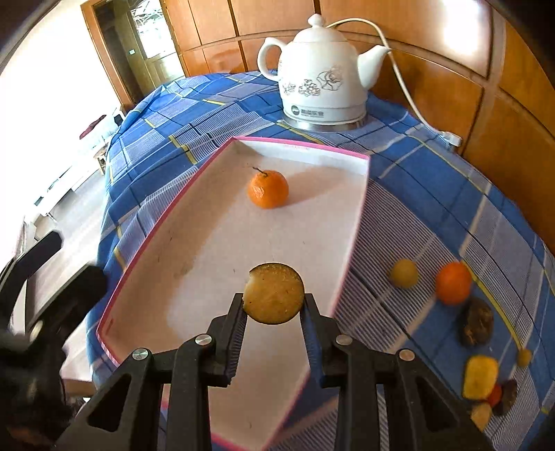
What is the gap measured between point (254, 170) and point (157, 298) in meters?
0.191

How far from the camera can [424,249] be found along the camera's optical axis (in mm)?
180

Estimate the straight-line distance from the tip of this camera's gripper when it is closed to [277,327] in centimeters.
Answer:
4.6

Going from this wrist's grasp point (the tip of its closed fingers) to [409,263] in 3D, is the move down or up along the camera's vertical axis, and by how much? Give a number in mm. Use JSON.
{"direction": "up", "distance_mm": 19}

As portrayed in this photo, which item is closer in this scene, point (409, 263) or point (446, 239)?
point (409, 263)

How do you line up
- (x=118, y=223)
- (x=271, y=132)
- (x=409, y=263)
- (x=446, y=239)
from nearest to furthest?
(x=409, y=263)
(x=446, y=239)
(x=118, y=223)
(x=271, y=132)

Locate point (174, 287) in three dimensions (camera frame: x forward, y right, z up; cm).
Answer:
(19.3, -9.7, -4.5)

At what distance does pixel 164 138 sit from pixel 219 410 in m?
0.508

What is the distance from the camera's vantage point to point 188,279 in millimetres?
196

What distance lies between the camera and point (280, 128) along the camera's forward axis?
12.65 inches

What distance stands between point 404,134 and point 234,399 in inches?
16.88

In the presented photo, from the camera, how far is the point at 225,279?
0.190m

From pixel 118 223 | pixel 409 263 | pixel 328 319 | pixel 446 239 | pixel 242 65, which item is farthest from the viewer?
pixel 242 65

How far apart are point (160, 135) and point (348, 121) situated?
1.380 feet

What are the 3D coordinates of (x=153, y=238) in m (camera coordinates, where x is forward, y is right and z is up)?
(0.205, -0.129, 0.004)

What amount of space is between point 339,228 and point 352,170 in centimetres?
8.3

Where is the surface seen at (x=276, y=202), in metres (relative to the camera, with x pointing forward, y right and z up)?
(0.211, 0.004, 0.041)

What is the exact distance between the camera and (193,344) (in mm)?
73

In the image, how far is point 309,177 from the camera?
244mm

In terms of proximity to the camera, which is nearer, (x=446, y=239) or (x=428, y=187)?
(x=446, y=239)

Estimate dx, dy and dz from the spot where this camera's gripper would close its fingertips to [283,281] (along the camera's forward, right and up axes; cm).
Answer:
(-2.0, 0.4, 1.6)

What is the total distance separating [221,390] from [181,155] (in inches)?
12.89

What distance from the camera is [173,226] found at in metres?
0.227

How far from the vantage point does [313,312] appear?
10.0 centimetres

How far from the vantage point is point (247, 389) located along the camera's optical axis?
0.452ft

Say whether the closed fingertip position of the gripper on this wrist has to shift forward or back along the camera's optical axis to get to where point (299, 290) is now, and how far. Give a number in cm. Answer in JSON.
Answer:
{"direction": "back", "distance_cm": 2.0}

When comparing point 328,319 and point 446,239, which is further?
point 446,239
